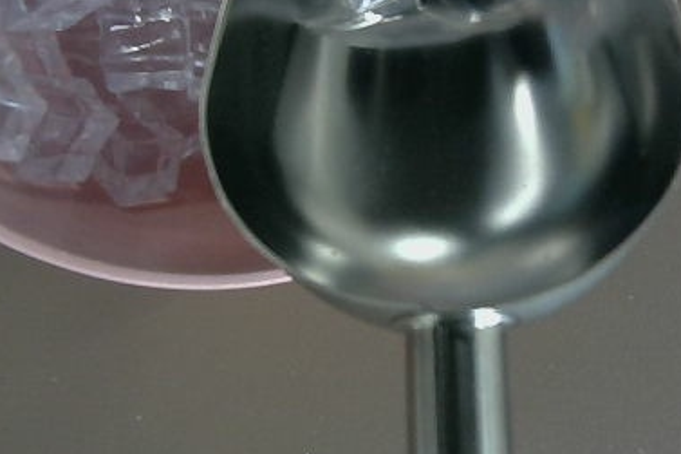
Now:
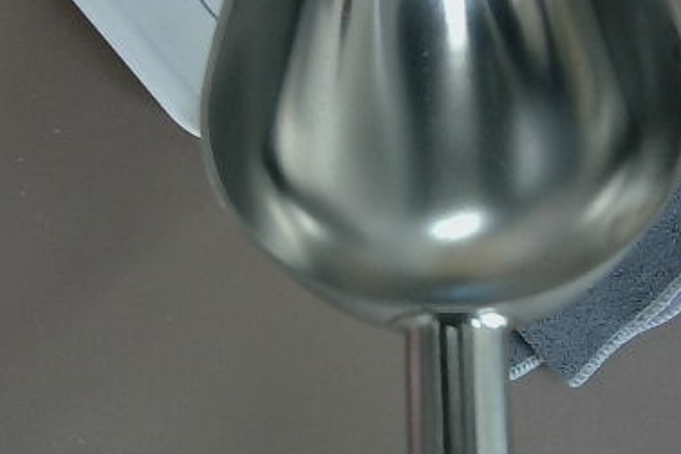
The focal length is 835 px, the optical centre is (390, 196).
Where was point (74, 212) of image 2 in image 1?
out of view
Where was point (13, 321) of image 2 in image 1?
[613, 280]
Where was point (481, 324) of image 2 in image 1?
moved
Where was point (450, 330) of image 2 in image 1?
moved
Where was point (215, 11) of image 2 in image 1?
out of view
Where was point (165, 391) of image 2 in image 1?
out of view
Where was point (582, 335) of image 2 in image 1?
out of view
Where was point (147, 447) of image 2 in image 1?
out of view
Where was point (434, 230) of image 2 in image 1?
moved
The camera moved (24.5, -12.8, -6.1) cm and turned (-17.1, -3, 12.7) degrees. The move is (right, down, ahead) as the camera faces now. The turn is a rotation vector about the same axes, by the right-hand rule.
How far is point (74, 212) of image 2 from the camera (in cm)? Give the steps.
Same point in image 1: out of view, so can't triangulate
Depth ~ 33.9 cm
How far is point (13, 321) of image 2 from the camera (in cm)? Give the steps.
Same point in image 1: (613, 280)
Lens distortion: small
With the camera's turn undone = (613, 280) rotated by (17.1, 3, -12.7) degrees = (652, -29)
Disparity in x = 652 - 13 = 639 px
Pixels from centre = 652 - 390 = 262 px
Depth = (focal length * move right - pixels from centre * move ahead) / disparity = (835 * 24.5 - 262 * (-6.1)) / 639 = (20457.5 - (-1598.2)) / 639 = 22055.7 / 639 = 34.5 cm
